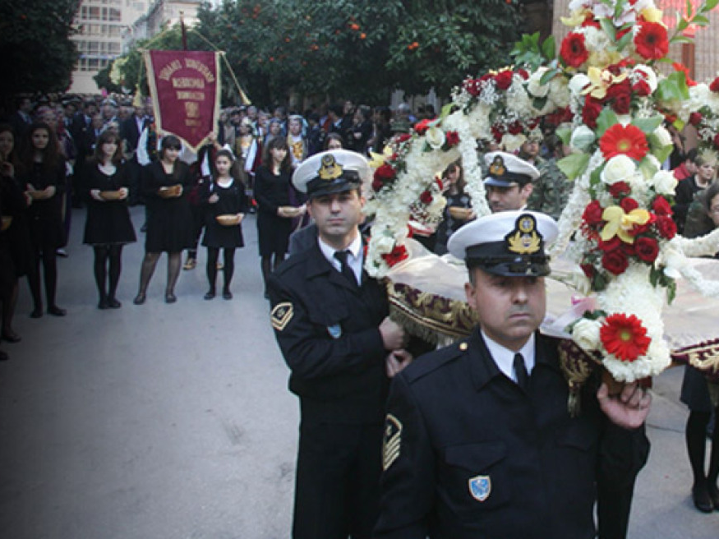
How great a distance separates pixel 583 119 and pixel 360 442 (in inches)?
64.0

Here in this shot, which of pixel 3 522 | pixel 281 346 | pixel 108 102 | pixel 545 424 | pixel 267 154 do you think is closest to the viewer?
pixel 545 424

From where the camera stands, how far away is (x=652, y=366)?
2166mm

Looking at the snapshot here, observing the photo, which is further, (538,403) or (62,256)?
(62,256)

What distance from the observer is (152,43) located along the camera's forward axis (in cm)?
3804

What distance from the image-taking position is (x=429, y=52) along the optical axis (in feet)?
35.1

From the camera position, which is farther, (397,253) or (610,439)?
(397,253)

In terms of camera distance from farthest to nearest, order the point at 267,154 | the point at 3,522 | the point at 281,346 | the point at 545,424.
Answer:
1. the point at 267,154
2. the point at 3,522
3. the point at 281,346
4. the point at 545,424

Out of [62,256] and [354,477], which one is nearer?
[354,477]

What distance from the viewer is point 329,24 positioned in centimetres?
1176

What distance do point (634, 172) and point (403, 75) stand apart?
977 cm

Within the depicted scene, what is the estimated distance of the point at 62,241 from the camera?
803cm

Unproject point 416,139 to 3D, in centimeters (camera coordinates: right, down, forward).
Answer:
(27, -62, 346)

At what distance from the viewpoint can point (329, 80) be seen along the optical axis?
509 inches

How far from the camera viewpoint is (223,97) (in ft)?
112

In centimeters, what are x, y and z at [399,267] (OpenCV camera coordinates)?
(19, -1, 344)

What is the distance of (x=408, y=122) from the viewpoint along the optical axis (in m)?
14.4

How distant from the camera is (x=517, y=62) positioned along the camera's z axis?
319 centimetres

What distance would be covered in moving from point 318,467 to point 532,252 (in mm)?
1451

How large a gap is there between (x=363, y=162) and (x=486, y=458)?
5.81ft

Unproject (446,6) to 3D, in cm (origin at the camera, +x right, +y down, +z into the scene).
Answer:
(126, -381, 1053)

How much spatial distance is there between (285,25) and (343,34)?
7.76m

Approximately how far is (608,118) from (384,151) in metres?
1.25
